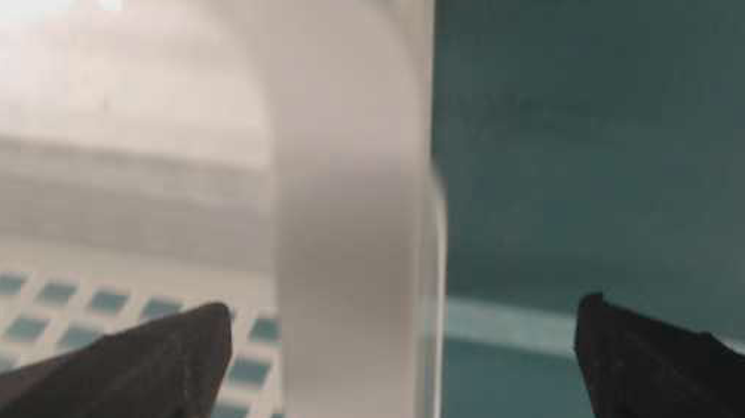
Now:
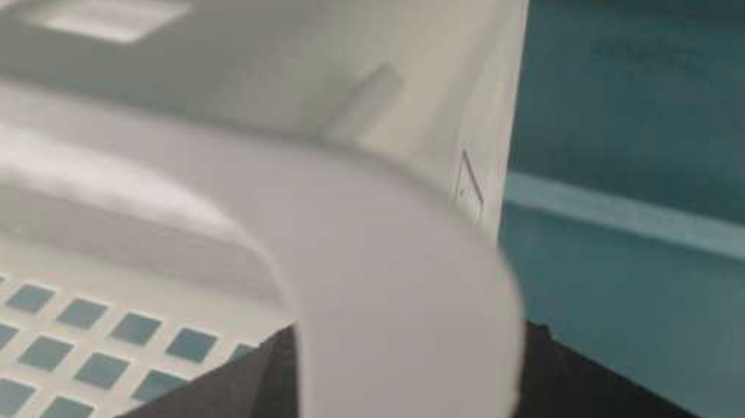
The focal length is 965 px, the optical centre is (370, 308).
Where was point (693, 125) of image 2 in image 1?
[588, 226]
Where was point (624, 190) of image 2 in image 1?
[513, 315]
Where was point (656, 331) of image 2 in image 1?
out of view
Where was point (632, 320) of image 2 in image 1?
out of view
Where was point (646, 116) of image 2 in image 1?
[521, 220]
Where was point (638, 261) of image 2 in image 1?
[552, 400]
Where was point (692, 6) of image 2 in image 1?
[553, 70]
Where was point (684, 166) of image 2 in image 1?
[587, 279]
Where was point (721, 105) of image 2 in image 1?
[622, 197]
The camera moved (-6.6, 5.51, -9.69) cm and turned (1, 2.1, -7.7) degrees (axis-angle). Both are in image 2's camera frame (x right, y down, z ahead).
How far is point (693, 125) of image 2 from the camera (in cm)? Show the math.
Match in image 1: (588, 226)
Lens distortion: small
With the camera's turn undone = (588, 226) rotated by (-1, -2.1, 7.7) degrees = (559, 271)
Shift in y = 271 − 125 = 146 px
Pixels from centre = 271 − 308 = -37 px
Depth = (focal length × move down − pixels from centre × move ahead) ÷ shift = (965 × 5.51 − (-37) × (-9.69)) ÷ 146 = (5317.15 − 358.53) ÷ 146 = 4958.62 ÷ 146 = 34.0 cm
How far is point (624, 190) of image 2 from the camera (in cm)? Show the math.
Match in image 1: (513, 315)
Lens distortion: small
With the camera's turn undone = (513, 315) rotated by (-1, -2.1, 7.7) degrees = (474, 348)
Shift in y = 348 − 190 = 158 px
Pixels from centre = 348 − 308 = 40 px
Depth = (focal length × move down − pixels from centre × move ahead) ÷ shift = (965 × 5.51 − 40 × (-9.69)) ÷ 158 = (5317.15 − (-387.6)) ÷ 158 = 5704.75 ÷ 158 = 36.1 cm
